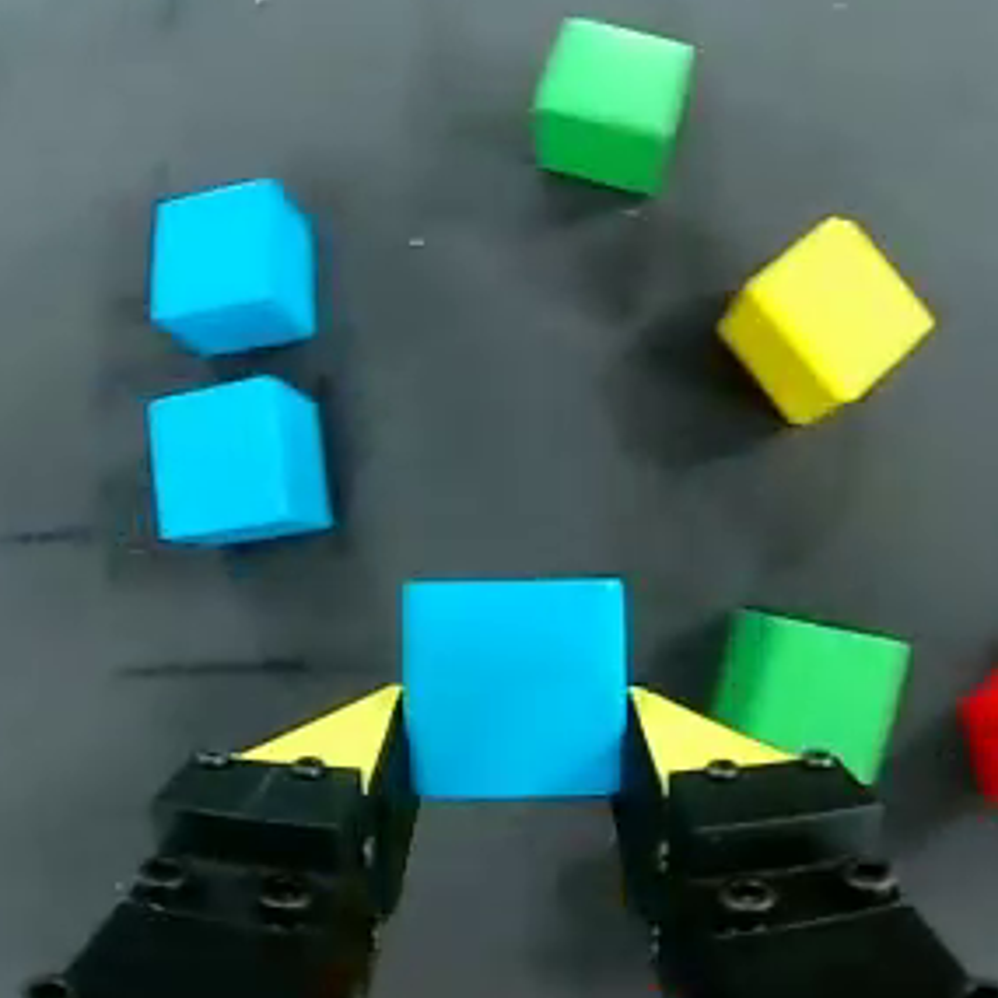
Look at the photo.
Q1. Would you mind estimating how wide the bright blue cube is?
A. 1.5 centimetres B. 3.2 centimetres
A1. B

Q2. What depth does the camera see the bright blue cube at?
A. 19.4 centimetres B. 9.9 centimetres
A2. B

